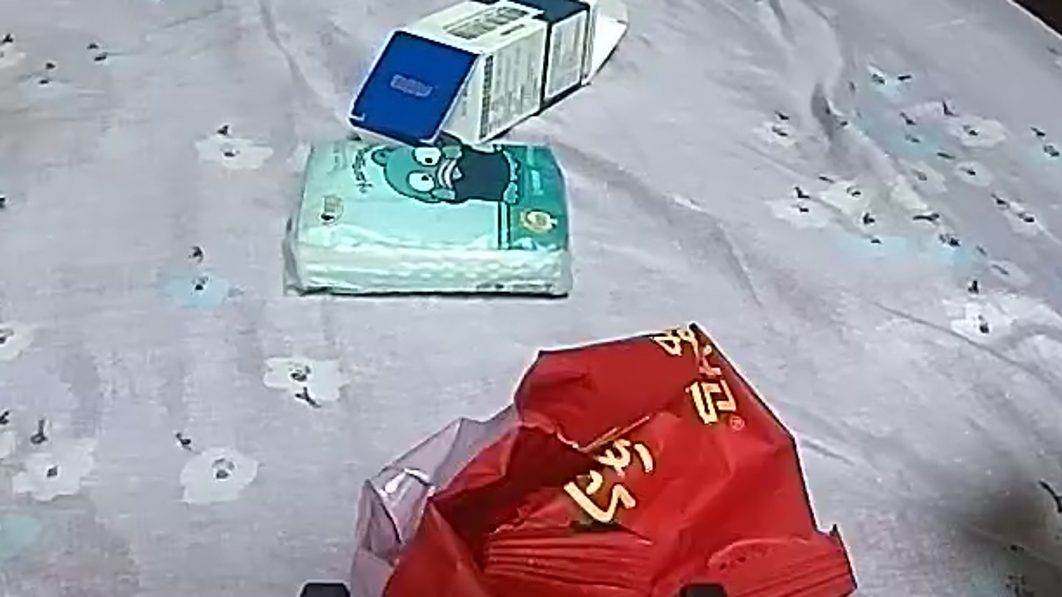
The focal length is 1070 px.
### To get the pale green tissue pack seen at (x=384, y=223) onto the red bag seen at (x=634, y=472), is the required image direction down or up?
down

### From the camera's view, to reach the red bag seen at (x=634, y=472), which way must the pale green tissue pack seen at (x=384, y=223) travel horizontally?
right

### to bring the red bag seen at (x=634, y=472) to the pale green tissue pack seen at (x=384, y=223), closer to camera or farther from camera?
farther

